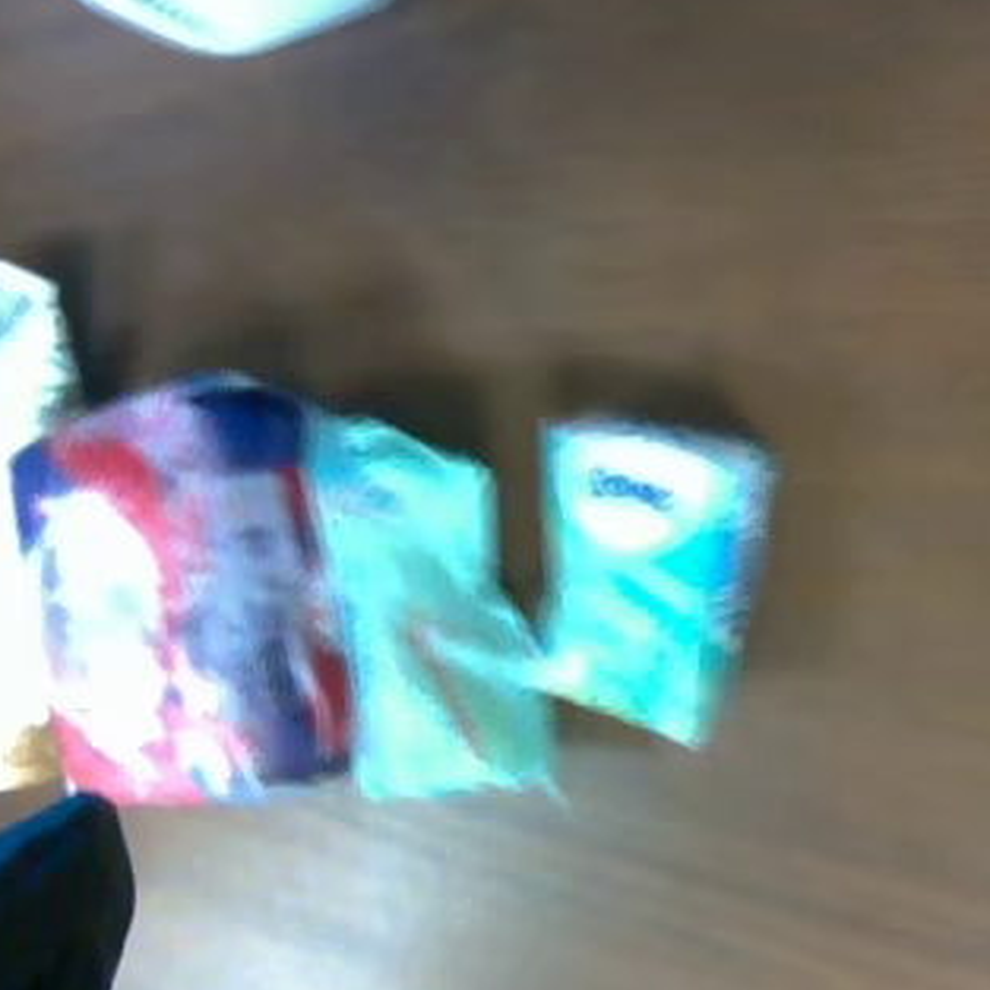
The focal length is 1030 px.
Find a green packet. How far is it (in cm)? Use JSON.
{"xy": [453, 722], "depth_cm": 29.4}
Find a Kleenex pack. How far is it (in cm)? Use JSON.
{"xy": [659, 491], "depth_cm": 25.4}
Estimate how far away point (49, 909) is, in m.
0.083
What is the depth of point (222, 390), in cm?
32.4
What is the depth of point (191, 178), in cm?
38.1
